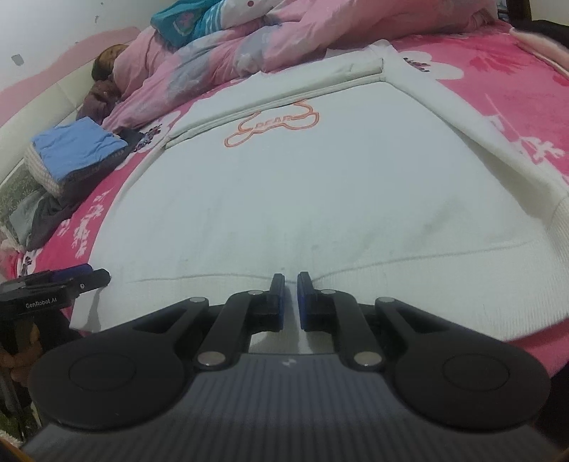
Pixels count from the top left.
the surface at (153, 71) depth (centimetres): 83.8
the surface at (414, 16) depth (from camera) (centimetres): 42.8
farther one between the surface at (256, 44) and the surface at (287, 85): surface at (256, 44)
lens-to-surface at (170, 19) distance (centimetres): 68.3
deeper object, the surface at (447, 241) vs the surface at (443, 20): surface at (443, 20)
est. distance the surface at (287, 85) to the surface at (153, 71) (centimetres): 76.8
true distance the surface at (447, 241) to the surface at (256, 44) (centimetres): 72.2
